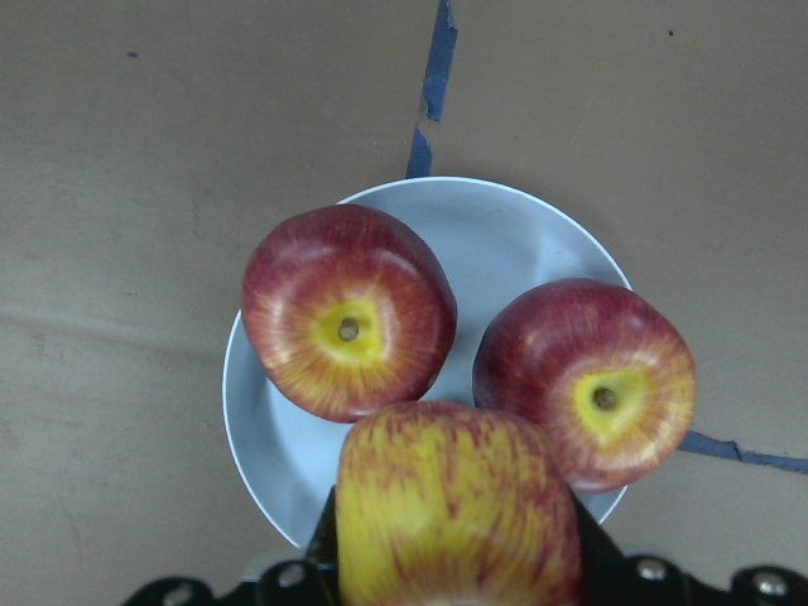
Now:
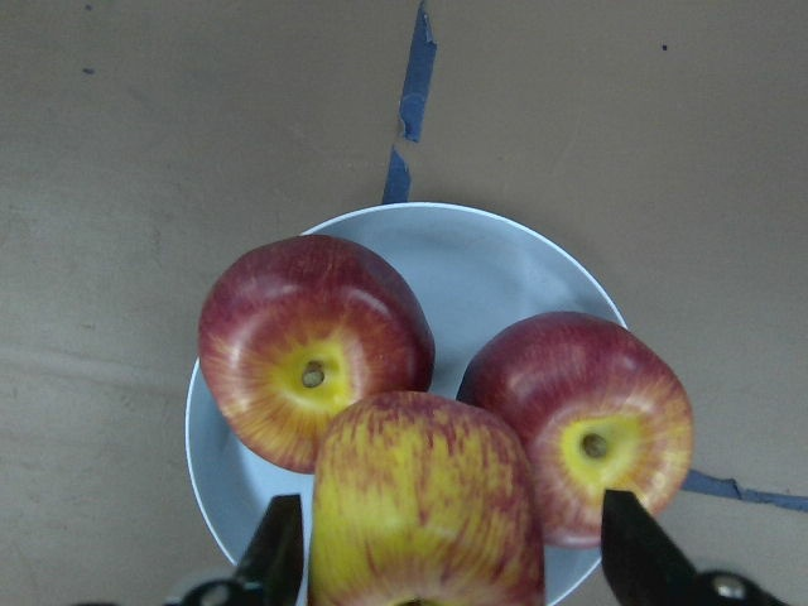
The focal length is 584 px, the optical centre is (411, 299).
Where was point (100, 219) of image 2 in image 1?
[142, 193]
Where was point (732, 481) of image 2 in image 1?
[733, 443]
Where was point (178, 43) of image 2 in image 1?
[216, 28]
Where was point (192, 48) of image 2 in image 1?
[229, 33]
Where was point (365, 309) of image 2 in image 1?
[396, 270]
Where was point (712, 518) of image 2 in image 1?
[714, 478]
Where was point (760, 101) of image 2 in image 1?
[762, 84]
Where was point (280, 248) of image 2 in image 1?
[317, 215]
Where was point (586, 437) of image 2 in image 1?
[597, 390]
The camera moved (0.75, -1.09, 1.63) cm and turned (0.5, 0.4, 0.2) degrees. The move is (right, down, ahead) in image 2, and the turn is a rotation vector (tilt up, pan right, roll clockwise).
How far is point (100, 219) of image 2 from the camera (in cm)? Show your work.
In image 1: (142, 193)
Lens distortion: small
Corrected for the turn = (142, 193) rotated by (-0.5, -0.4, -0.2) degrees = (137, 199)
Shift in x = 137 − 100 = 37 px
Pixels from centre = 137 − 411 = -274 px
Depth = (focal length × move right − pixels from centre × move ahead) / shift = (584 × 0.75 − (-274) × 1.63) / 37 = (438 − (-446.62)) / 37 = 884.62 / 37 = 23.9 cm
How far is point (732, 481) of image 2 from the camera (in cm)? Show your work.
In image 1: (733, 443)
Lens distortion: small
Corrected for the turn = (733, 443) rotated by (-0.5, -0.4, -0.2) degrees = (729, 447)
Shift in y = 447 − 481 = -34 px
Pixels from centre = 447 − 299 = 148 px
Depth = (focal length × move down − pixels from centre × move ahead) / shift = (584 × (-1.09) − 148 × 1.63) / (-34) = (-636.56 − 241.24) / (-34) = -877.8 / (-34) = 25.8 cm
